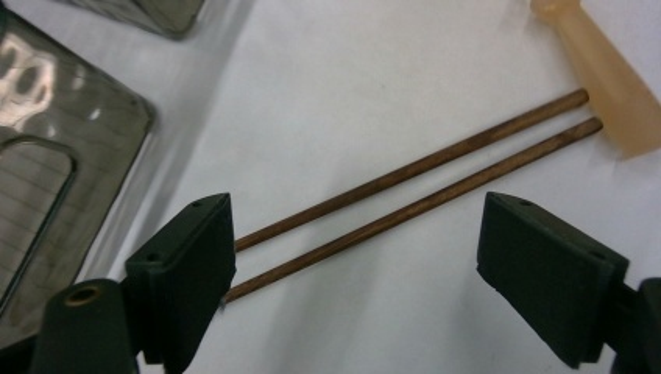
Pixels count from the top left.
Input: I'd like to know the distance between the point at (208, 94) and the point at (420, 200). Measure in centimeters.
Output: 11 centimeters
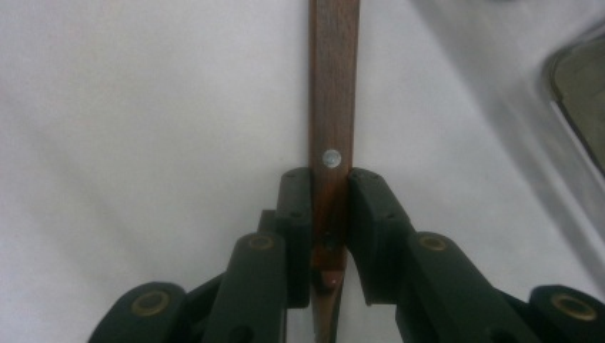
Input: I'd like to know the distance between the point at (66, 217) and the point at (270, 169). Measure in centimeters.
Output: 7 centimeters
